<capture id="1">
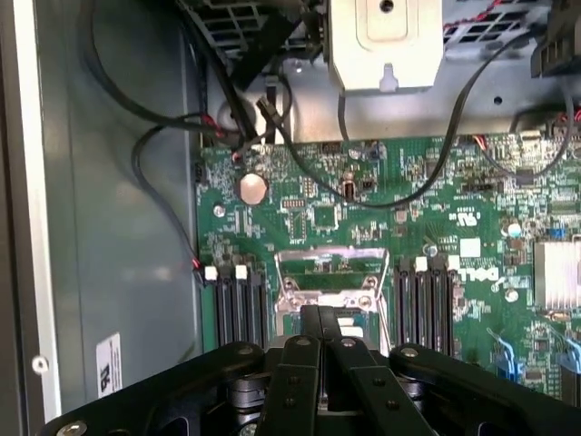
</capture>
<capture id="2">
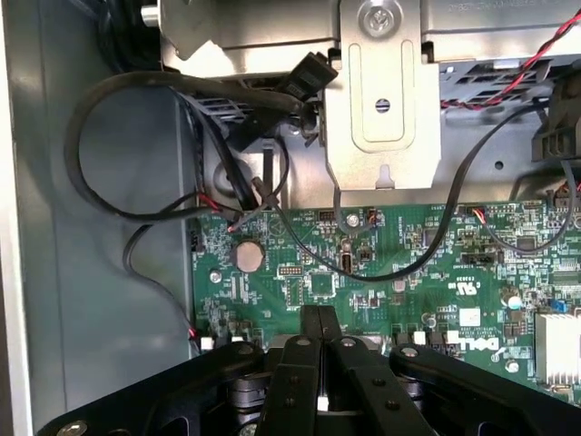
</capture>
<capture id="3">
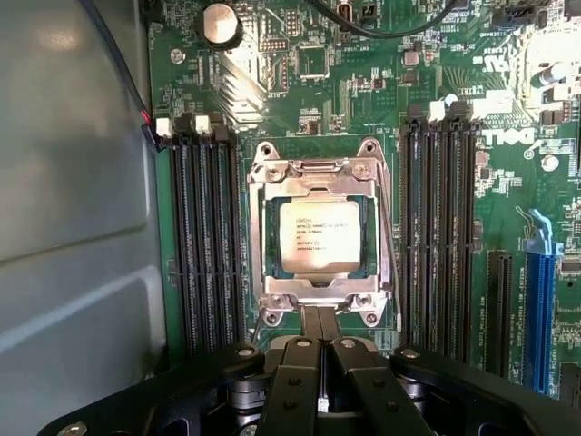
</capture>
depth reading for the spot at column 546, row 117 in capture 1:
242 mm
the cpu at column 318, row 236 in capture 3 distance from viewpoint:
189 mm
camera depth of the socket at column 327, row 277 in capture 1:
245 mm
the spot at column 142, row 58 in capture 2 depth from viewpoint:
157 mm
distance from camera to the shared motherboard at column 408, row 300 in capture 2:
235 mm
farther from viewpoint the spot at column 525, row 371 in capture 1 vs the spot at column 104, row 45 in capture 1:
the spot at column 525, row 371 in capture 1
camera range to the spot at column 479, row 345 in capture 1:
239 mm
